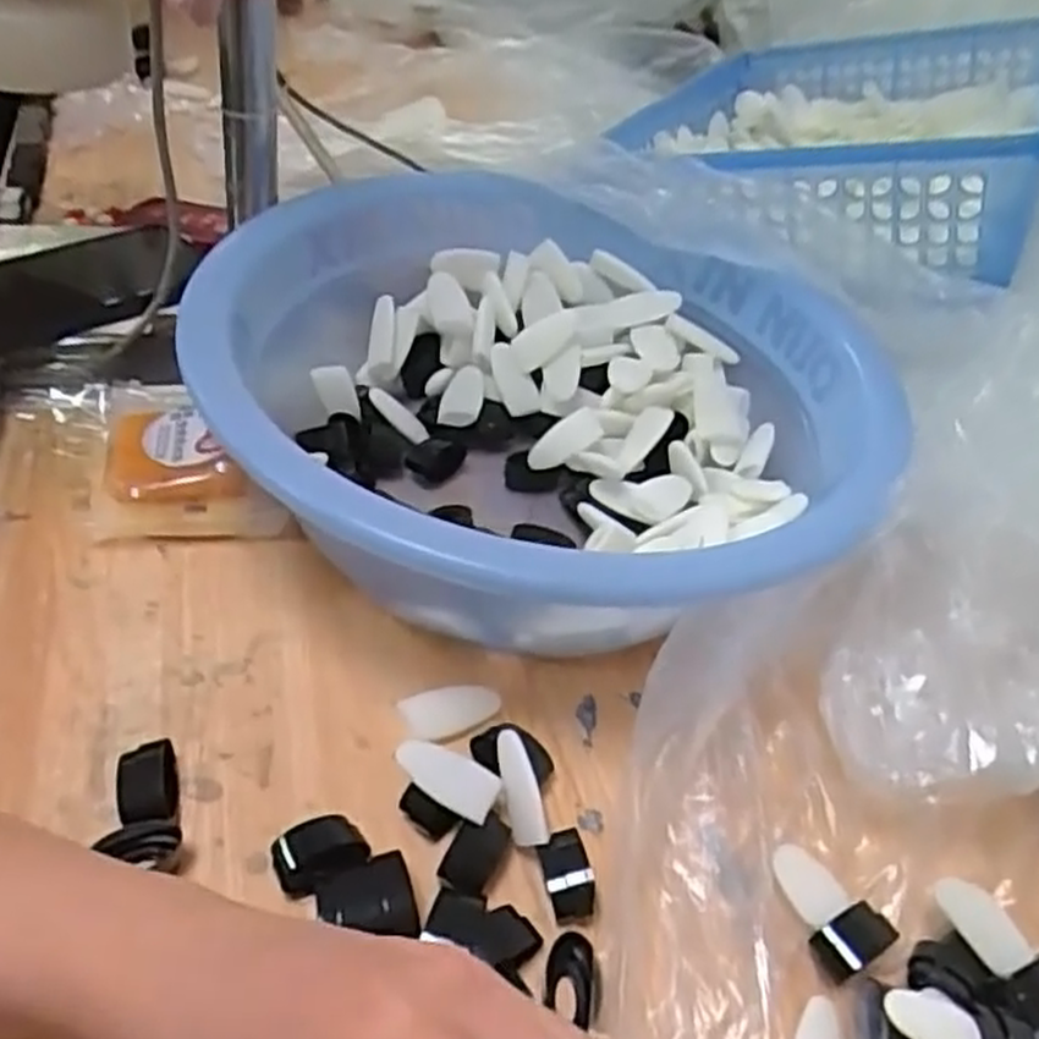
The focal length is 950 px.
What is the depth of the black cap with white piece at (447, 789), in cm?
37.5
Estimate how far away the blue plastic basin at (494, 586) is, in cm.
50.4
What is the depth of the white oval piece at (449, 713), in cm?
42.1
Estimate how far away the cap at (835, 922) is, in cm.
36.7
